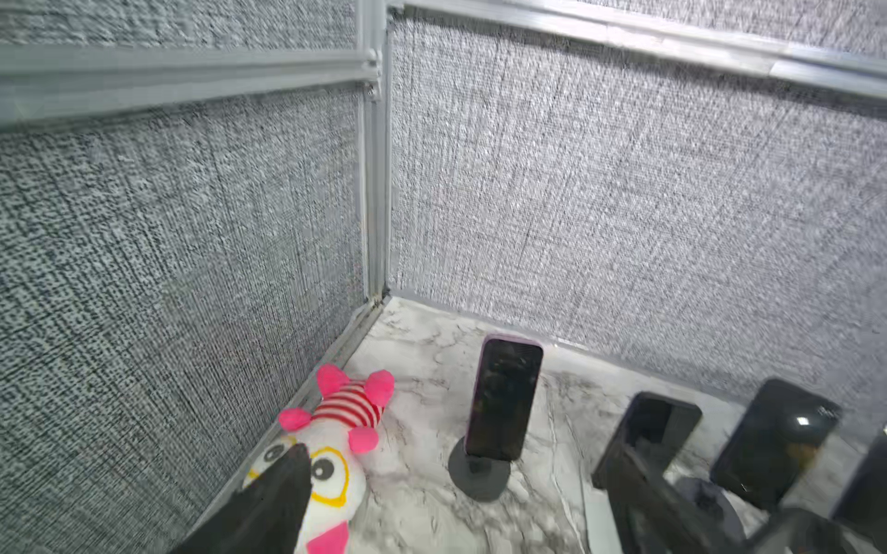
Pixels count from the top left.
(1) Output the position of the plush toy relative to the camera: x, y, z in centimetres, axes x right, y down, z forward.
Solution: (-13.7, 16.1, 35.6)
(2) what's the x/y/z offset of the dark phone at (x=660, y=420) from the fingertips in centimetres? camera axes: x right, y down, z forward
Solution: (22.3, 8.8, 24.4)
